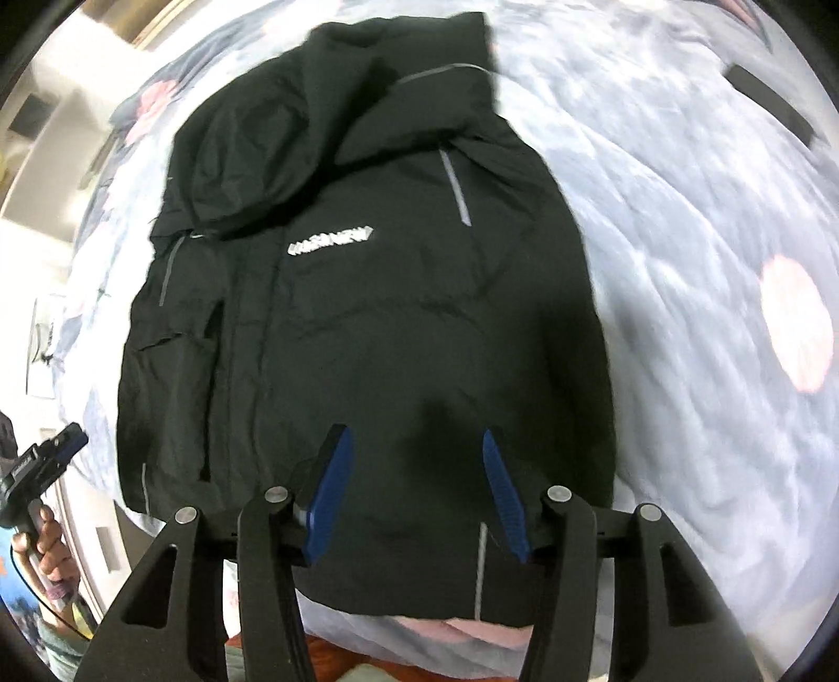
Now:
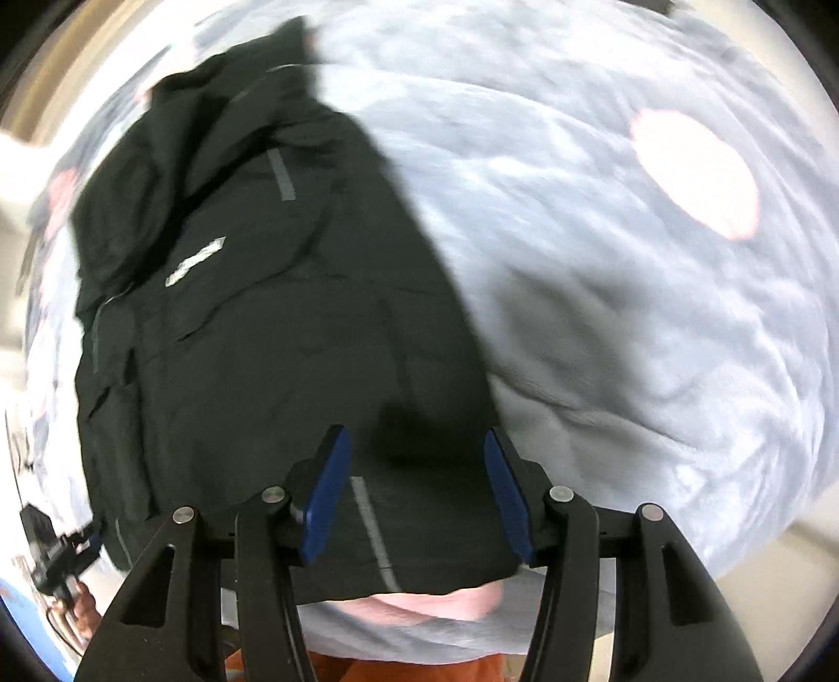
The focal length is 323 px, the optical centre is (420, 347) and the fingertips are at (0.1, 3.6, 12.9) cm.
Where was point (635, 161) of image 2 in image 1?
[758, 302]
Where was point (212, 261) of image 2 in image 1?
[355, 249]
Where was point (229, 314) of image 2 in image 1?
[375, 322]
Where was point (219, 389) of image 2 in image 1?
[344, 394]
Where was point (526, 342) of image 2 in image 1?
[640, 439]
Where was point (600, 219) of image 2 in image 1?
[723, 352]
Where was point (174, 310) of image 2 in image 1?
[292, 284]
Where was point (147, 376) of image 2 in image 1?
[235, 340]
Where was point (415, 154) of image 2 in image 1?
[598, 230]
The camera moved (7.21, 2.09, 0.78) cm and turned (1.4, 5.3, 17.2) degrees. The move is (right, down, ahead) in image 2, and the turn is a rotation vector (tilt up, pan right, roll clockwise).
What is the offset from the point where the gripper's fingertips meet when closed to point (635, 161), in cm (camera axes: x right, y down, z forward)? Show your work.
In image 1: (758, 302)
Lens distortion: too large to triangulate
Depth by eye ≈ 14.0 cm
Right of the camera ≈ 13.2 cm
Down from the camera ≈ -11.4 cm
Offset = (right, down, depth) − fingertips = (13.2, -11.4, 14.0) − (0.1, 3.6, 12.9) = (13.1, -15.0, 1.1) cm
Between the fingers? no
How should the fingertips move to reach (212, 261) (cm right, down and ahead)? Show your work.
In image 1: (355, 249)
Lens distortion: too large to triangulate
Depth by eye ≈ 18.2 cm
Right of the camera ≈ -14.2 cm
Down from the camera ≈ -5.9 cm
Offset = (right, down, depth) − fingertips = (-14.2, -5.9, 18.2) − (0.1, 3.6, 12.9) = (-14.3, -9.5, 5.3) cm
Between the fingers? no
